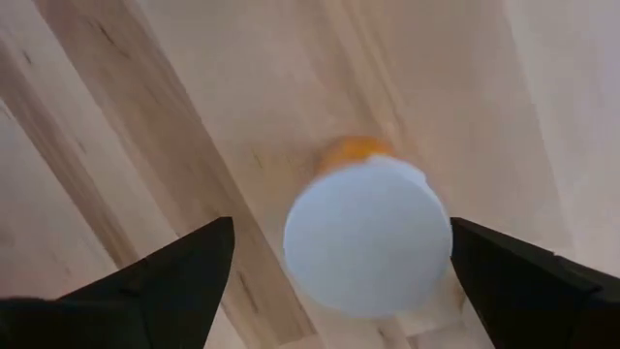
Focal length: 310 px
Q: how far are the fingertips from the bottle (inches)?
roughly 1.1 inches
